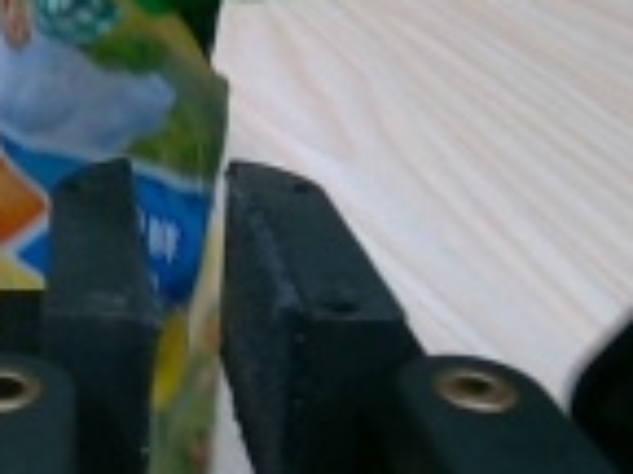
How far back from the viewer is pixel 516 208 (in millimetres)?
303

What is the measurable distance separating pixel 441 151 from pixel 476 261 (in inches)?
1.61

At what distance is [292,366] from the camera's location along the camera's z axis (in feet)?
0.26

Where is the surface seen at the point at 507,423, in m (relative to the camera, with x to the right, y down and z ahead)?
(0.012, 0.013, 0.071)

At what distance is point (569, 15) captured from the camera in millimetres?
356

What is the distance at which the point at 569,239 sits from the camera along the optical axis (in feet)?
0.98

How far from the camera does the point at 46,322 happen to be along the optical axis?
0.07m

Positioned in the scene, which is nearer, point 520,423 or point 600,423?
point 520,423

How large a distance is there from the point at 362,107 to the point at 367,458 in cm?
24.5

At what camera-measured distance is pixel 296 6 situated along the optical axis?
34.2cm

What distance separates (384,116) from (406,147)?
0.045ft

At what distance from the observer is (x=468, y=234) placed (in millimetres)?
295

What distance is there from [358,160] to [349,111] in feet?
0.07

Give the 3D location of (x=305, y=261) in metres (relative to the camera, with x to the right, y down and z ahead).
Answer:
(-0.001, 0.002, 0.086)

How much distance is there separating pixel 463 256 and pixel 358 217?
0.102 feet

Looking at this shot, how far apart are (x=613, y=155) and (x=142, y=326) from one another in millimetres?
268

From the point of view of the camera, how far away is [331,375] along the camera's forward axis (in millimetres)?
79

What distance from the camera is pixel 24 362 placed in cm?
7.0

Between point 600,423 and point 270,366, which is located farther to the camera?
point 600,423

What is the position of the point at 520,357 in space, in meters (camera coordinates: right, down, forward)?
(0.051, 0.031, 0.273)
